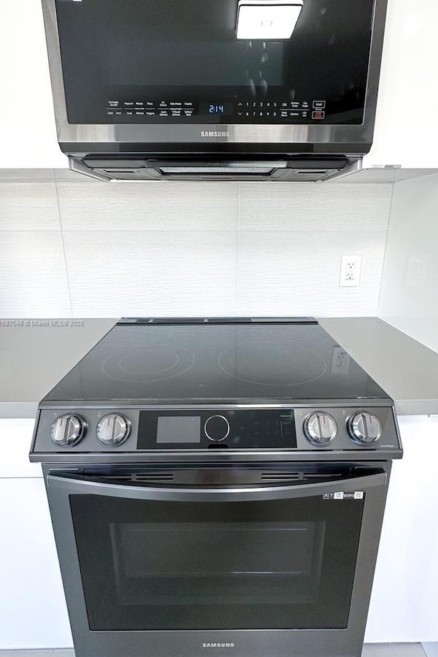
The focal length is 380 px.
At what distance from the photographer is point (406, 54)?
0.83 meters

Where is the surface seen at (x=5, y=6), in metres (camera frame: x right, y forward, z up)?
(-0.45, 0.80, 0.68)

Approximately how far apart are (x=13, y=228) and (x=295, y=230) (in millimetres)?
953

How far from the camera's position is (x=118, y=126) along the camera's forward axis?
2.74ft

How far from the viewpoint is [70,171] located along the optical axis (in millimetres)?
1140

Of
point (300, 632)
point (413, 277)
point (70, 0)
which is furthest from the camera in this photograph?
point (413, 277)

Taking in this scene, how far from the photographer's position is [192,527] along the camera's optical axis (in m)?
0.89

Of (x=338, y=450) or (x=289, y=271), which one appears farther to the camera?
(x=289, y=271)

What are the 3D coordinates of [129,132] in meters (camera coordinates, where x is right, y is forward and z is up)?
(-0.20, 0.84, 0.43)

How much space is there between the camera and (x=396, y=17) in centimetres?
81

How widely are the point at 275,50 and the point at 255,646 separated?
142 centimetres

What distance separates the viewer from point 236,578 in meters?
0.94

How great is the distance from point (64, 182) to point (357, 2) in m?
0.94

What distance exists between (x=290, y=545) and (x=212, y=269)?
2.83 ft

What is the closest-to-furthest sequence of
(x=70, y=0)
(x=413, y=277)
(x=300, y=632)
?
1. (x=70, y=0)
2. (x=300, y=632)
3. (x=413, y=277)

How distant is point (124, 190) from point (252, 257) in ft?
1.58

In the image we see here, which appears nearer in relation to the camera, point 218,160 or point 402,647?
point 218,160

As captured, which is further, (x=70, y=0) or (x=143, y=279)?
(x=143, y=279)

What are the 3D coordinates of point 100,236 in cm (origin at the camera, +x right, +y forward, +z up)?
(-41, 130, 31)

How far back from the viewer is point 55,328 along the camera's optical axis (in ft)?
4.36

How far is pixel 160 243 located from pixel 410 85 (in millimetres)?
828

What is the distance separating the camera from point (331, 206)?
1.28m

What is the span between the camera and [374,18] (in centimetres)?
78
